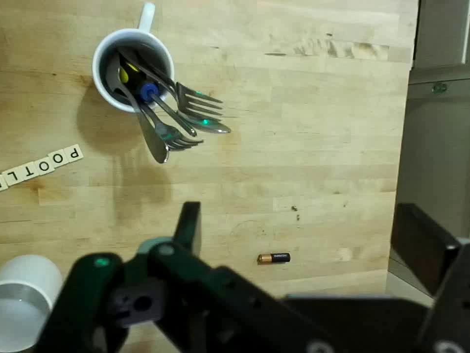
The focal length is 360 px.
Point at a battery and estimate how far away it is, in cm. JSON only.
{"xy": [274, 258], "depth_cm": 55.8}
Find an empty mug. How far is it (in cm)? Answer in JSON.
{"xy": [8, 313], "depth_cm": 42.7}
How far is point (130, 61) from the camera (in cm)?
38.5
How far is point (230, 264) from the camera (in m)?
0.546
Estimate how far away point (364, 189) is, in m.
0.594
